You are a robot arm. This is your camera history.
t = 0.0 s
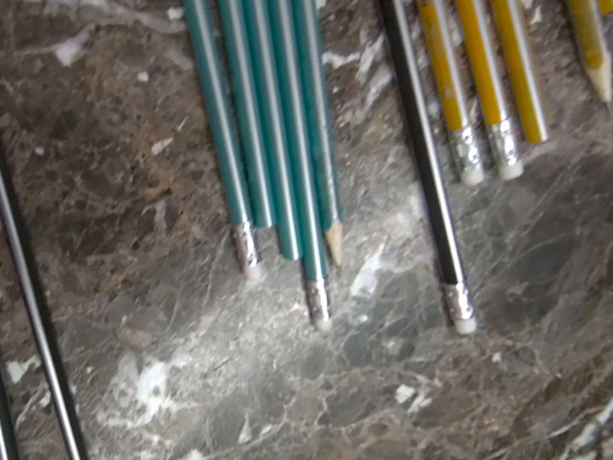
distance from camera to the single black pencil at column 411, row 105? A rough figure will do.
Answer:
170 mm.
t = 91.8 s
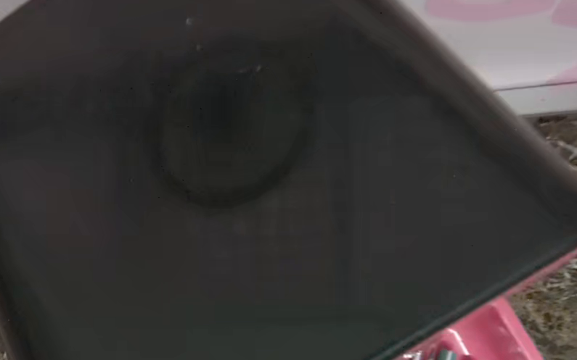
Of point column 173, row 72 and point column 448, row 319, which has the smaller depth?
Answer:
Point column 448, row 319.
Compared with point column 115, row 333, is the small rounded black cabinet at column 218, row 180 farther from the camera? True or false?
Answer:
True.
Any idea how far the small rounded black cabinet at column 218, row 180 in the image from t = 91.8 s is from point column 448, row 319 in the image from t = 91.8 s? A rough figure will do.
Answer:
79 mm.
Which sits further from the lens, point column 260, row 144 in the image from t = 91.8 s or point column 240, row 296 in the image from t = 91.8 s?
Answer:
Point column 260, row 144 in the image from t = 91.8 s.
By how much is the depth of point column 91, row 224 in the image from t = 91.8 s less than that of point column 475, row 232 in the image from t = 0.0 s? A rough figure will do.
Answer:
28 mm.
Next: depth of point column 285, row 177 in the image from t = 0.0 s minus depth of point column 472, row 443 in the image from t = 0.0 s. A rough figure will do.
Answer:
-50 mm.
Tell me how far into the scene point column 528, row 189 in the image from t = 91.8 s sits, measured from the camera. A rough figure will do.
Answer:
167 mm.
